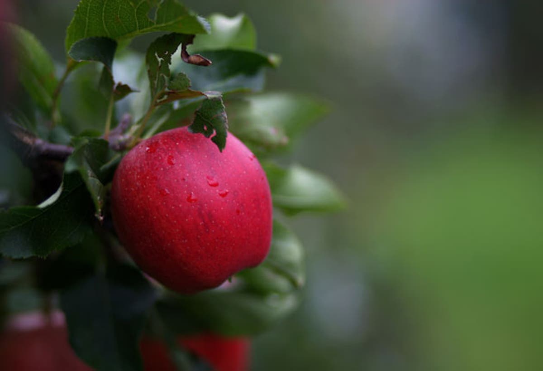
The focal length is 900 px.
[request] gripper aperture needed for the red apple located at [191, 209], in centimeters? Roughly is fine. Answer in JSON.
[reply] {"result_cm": 7}
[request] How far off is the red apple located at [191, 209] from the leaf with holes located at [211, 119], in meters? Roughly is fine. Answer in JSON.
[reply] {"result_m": 0.04}
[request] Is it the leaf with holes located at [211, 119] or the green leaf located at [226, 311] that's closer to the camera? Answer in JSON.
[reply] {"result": "leaf with holes"}
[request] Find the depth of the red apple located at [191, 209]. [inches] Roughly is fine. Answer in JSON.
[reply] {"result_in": 15}
